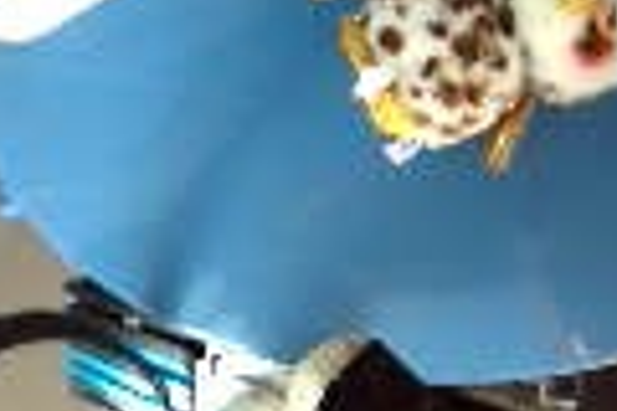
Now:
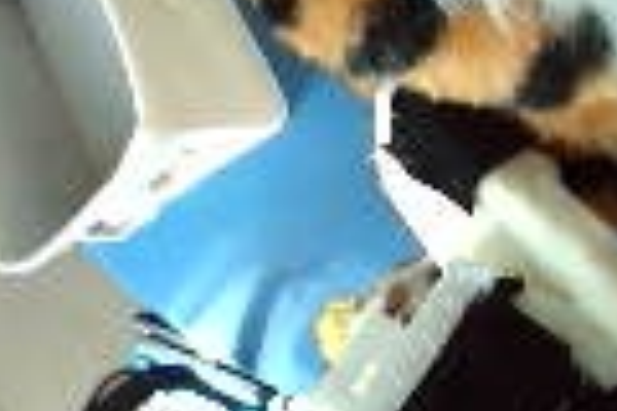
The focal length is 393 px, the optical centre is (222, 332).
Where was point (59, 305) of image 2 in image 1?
hidden
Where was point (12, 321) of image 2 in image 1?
out of view
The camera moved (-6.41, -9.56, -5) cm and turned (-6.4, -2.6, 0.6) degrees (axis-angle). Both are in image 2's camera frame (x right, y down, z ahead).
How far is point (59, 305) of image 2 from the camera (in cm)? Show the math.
In image 1: hidden, so can't triangulate
Estimated depth ≈ 201.5 cm
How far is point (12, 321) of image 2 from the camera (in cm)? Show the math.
In image 1: out of view, so can't triangulate
Estimated depth ≈ 242.3 cm
